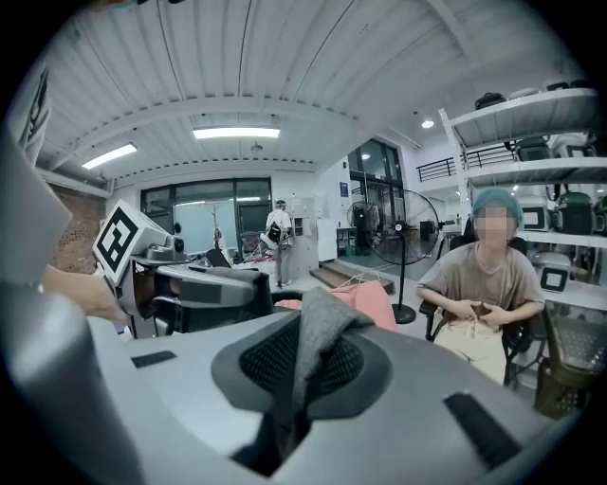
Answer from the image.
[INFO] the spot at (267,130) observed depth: 166.8 centimetres
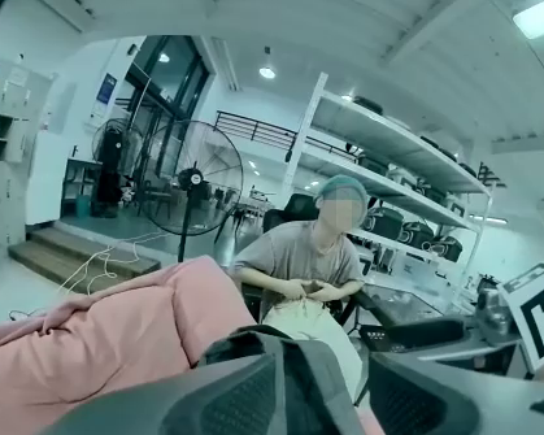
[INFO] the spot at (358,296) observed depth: 91.8 centimetres
